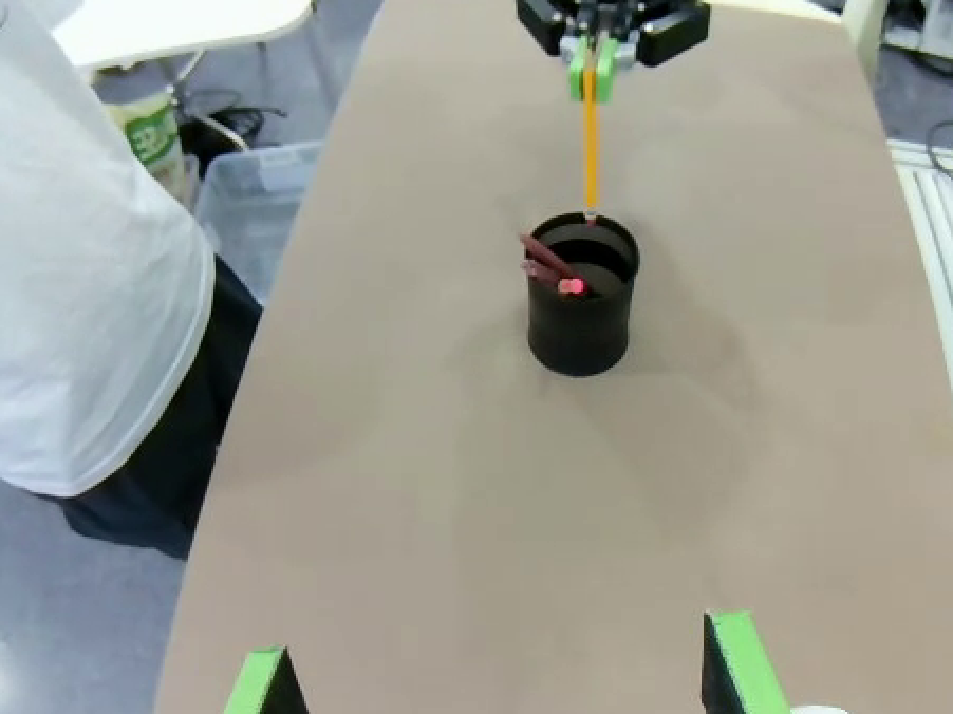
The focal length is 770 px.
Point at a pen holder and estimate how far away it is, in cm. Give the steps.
Location: (577, 332)
Opposite edges: (574, 375), (589, 222)
Size in pixels = sqrt((589 - 574)**2 + (375 - 222)**2) = 154 px
Real size ~ 11.8 cm
Depth = focal length * real size / size in pixels = 770 * 11.8 / 154 = 59.0 cm
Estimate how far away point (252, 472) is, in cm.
58.0
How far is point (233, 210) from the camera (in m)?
1.96
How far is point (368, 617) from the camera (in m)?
0.52
